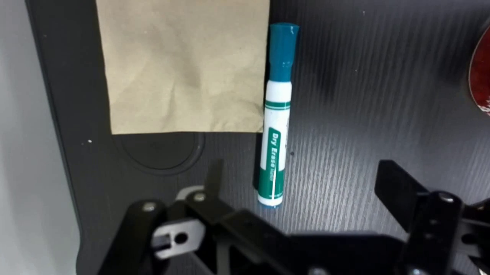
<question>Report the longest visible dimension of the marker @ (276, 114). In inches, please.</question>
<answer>Roughly 5 inches.</answer>
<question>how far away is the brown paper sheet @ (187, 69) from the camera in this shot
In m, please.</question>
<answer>I'd estimate 0.19 metres.</answer>
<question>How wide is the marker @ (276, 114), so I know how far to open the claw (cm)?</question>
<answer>2 centimetres wide.</answer>
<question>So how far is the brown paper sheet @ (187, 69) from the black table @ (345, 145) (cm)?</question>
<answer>13 centimetres or so.</answer>
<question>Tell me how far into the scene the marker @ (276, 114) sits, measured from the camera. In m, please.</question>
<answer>Somewhere near 0.19 metres.</answer>
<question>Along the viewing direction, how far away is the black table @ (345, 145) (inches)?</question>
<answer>Its depth is about 9 inches.</answer>
